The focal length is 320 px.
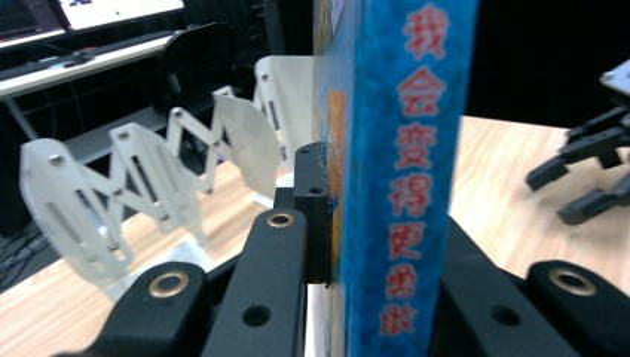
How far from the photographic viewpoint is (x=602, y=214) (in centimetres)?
33.1

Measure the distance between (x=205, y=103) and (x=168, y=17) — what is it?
0.615m

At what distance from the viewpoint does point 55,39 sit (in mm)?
1606

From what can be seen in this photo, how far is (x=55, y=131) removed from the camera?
1714 mm

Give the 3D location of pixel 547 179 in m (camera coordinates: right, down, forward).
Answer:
(0.246, 0.000, 0.339)

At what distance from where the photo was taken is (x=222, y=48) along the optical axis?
1.730 metres

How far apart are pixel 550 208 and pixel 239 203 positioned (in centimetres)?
37.9

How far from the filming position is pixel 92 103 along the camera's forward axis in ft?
5.929

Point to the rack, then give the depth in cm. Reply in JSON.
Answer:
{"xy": [140, 179], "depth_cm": 35.4}

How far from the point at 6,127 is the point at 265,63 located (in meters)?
1.884

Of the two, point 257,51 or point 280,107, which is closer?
point 280,107

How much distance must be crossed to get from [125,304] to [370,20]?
0.059 meters

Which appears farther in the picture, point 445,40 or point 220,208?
point 220,208

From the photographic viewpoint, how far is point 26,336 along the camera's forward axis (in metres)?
0.319

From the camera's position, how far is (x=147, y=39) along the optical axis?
65.64 inches

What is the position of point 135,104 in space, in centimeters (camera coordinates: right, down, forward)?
(-110.3, -45.5, 197.2)

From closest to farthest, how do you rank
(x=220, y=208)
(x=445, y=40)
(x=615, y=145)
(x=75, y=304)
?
(x=445, y=40) < (x=615, y=145) < (x=75, y=304) < (x=220, y=208)

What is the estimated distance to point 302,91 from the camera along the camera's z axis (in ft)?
1.308
